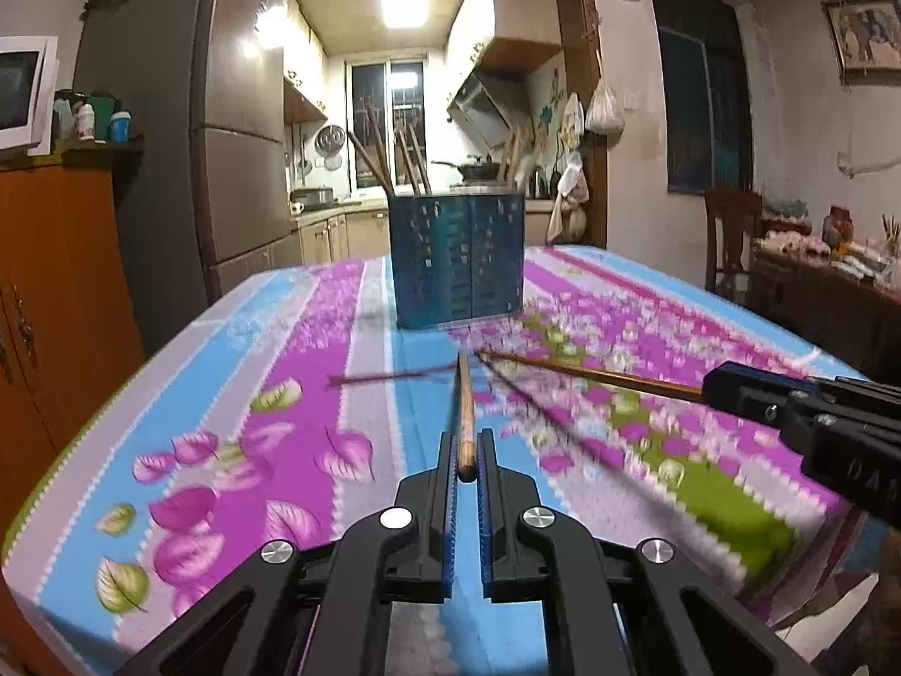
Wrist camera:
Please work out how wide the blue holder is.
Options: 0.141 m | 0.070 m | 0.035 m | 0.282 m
0.141 m

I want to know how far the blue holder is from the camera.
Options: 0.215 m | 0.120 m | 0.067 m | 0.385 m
0.385 m

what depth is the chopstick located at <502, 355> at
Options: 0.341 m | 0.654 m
0.341 m

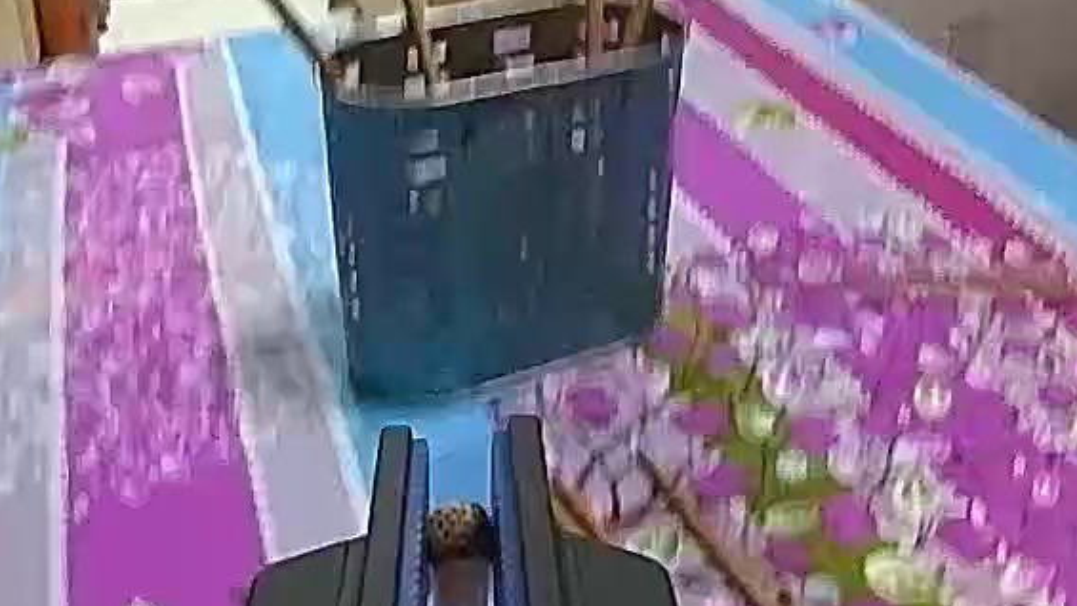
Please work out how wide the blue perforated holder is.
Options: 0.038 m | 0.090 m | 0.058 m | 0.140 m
0.140 m

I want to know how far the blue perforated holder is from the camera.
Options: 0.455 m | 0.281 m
0.455 m

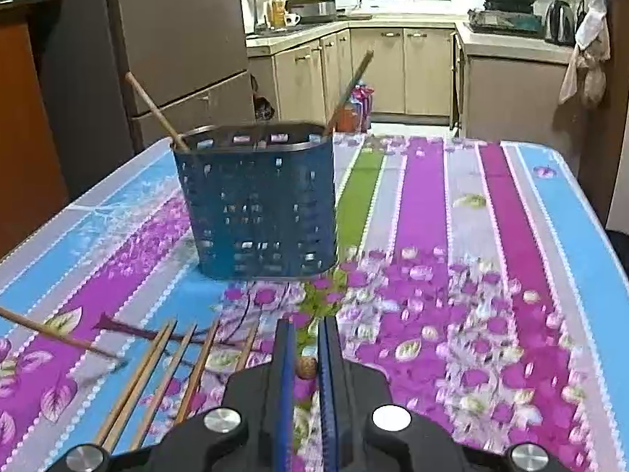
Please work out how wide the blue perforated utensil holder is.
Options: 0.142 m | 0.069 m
0.142 m

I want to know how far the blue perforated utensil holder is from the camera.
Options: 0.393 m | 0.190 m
0.393 m

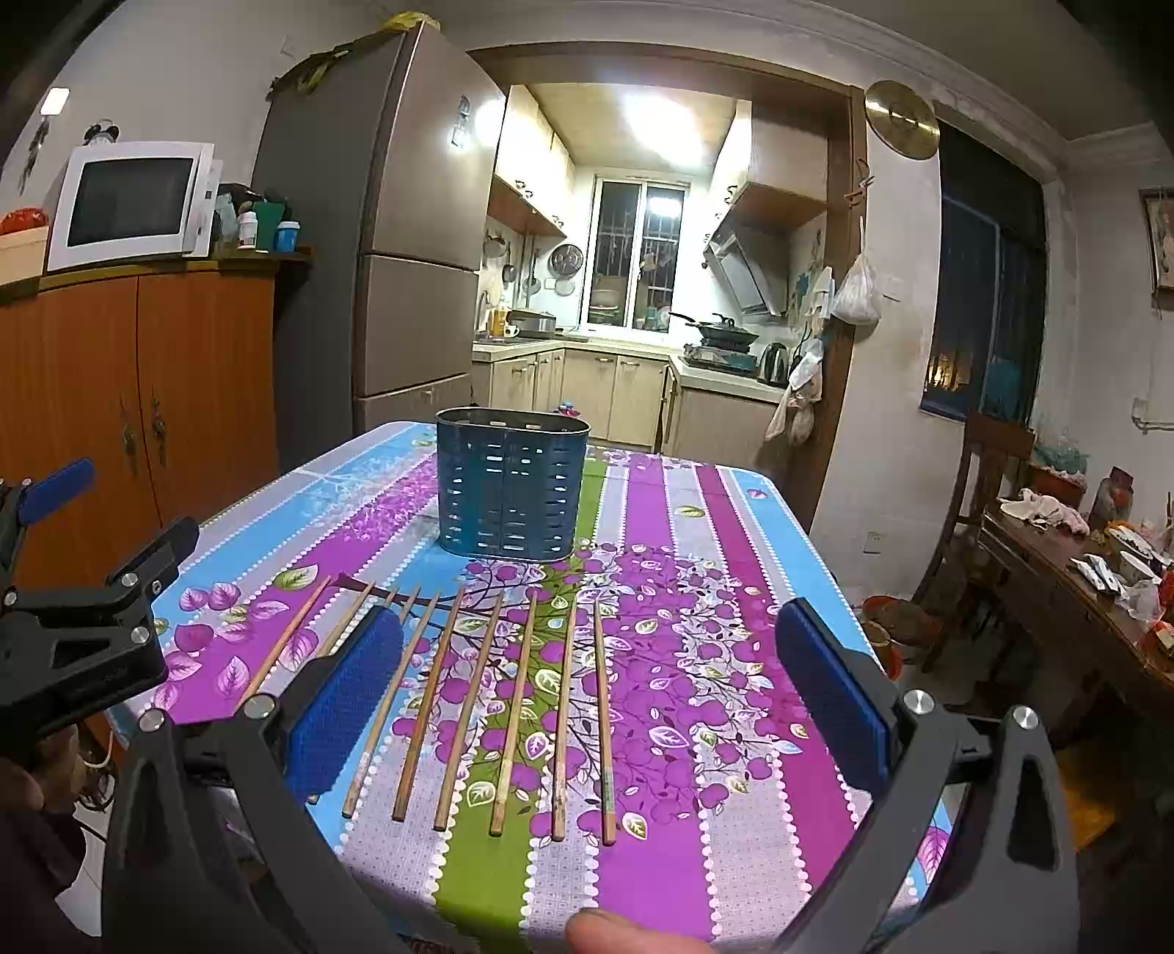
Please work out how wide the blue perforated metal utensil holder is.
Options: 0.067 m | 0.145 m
0.145 m

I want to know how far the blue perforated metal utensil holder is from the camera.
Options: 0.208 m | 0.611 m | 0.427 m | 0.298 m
0.427 m

